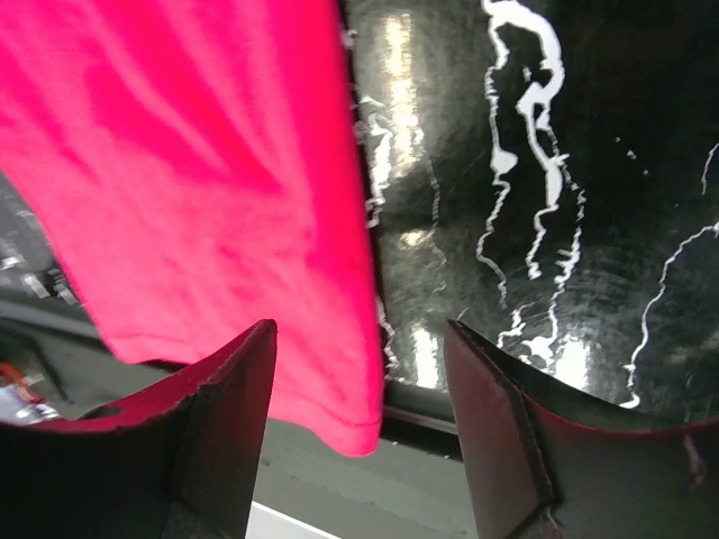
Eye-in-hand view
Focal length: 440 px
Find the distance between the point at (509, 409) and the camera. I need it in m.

0.084 m

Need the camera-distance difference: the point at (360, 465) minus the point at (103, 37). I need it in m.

0.080 m

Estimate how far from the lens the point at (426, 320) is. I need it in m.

0.174 m

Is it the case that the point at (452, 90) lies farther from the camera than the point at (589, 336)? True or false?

False

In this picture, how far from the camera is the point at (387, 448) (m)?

0.227 m

